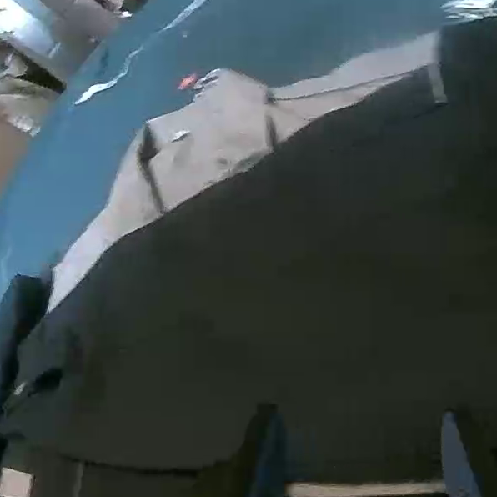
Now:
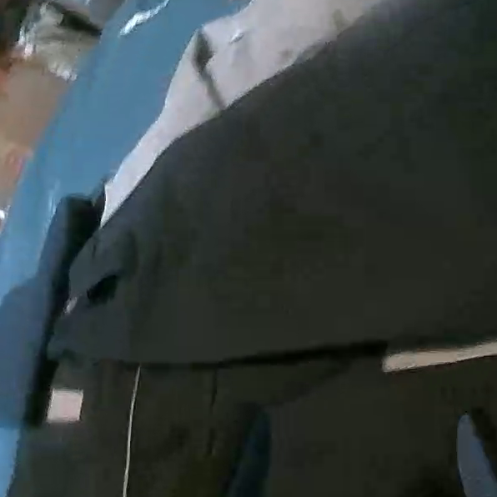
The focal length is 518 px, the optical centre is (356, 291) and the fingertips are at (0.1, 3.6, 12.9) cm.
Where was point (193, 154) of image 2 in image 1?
[133, 257]
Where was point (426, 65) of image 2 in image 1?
[350, 189]
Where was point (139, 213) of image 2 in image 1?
[81, 311]
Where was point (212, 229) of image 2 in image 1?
[148, 334]
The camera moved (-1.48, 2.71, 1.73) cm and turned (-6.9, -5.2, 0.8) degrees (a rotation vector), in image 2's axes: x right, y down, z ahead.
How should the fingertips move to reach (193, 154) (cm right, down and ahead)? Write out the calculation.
In image 1: (133, 257)
Lens distortion: too large to triangulate
Depth by eye ≈ 30.6 cm
Right of the camera ≈ -10.3 cm
Down from the camera ≈ -8.6 cm
From the fingertips = (right, down, depth) - fingertips = (-10.3, -8.6, 30.6) - (0.1, 3.6, 12.9) = (-10.4, -12.2, 17.7) cm
Between the fingers? no
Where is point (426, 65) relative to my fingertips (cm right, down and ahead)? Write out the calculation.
In image 1: (350, 189)
Lens distortion: too large to triangulate
Depth by eye ≈ 20.0 cm
Right of the camera ≈ 2.9 cm
Down from the camera ≈ -9.4 cm
From the fingertips = (right, down, depth) - fingertips = (2.9, -9.4, 20.0) - (0.1, 3.6, 12.9) = (2.8, -13.0, 7.1) cm
Between the fingers? no
